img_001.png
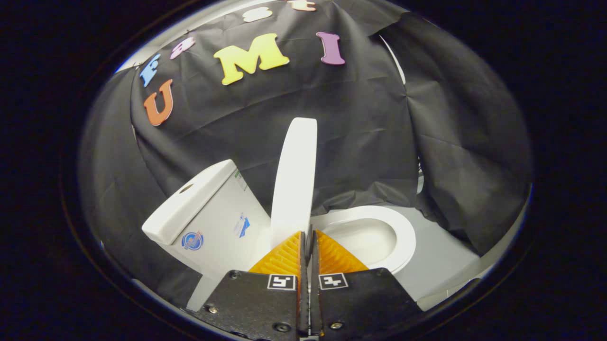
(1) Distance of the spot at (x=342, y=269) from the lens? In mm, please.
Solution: Roughly 76 millimetres
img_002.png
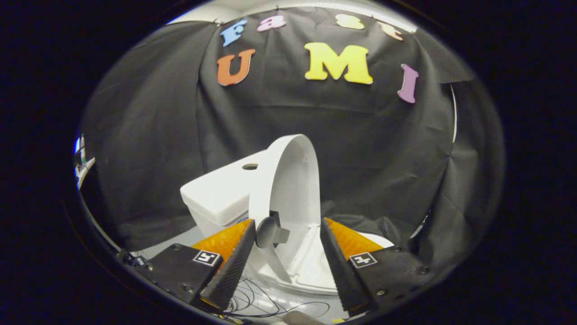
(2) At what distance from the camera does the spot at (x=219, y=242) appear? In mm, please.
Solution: Roughly 91 millimetres
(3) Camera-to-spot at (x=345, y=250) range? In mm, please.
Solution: Roughly 85 millimetres
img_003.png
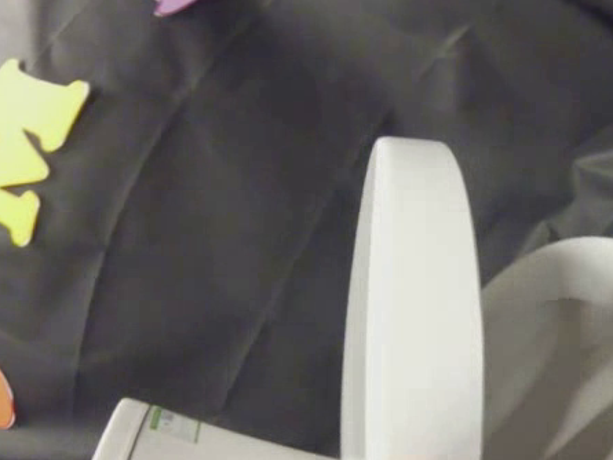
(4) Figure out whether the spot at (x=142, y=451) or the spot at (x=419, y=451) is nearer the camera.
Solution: The spot at (x=419, y=451)
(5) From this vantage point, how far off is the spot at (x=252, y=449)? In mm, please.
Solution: Roughly 504 millimetres
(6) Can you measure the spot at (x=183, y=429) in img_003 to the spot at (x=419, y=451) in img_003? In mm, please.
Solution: Roughly 500 millimetres
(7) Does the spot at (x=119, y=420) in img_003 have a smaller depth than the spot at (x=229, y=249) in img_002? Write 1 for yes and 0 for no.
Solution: 0
